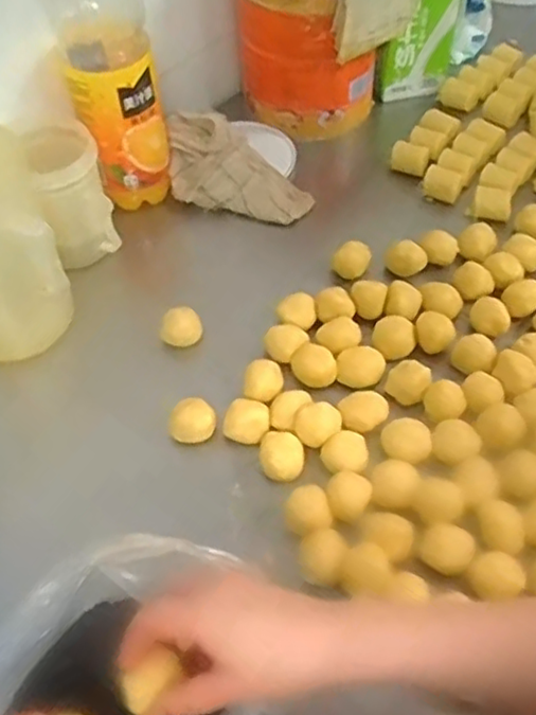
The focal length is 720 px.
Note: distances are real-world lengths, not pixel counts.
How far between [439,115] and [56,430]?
612 millimetres

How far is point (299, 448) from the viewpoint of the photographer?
63.8cm

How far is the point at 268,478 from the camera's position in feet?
2.113

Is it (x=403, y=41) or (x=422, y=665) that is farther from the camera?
(x=403, y=41)

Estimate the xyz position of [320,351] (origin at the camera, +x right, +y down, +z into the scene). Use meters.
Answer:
(0.052, -0.006, 0.700)

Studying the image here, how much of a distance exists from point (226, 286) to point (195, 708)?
0.526 m

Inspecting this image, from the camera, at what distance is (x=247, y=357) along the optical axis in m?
0.859

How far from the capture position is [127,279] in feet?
2.792

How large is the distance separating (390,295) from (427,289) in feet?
0.135

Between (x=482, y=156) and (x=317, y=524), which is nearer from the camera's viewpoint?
(x=317, y=524)

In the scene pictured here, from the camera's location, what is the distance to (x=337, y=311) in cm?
71.9

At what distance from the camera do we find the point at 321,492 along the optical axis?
61.4cm

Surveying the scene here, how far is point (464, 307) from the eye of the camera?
0.719 metres

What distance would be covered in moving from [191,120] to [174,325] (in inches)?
10.40

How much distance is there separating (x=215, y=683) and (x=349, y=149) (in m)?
0.693

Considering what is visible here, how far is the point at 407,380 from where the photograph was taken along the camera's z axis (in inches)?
27.42

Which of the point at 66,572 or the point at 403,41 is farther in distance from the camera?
the point at 403,41

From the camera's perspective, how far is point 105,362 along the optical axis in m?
0.848

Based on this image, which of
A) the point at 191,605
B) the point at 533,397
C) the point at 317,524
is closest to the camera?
the point at 191,605

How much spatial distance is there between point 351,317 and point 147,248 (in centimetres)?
28.3

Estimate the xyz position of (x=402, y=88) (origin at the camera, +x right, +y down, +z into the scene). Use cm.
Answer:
(18.2, -36.4, 95.9)

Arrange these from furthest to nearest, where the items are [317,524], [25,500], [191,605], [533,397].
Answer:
[25,500], [533,397], [317,524], [191,605]

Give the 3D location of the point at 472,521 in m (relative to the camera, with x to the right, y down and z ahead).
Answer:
(0.179, 0.144, 0.617)
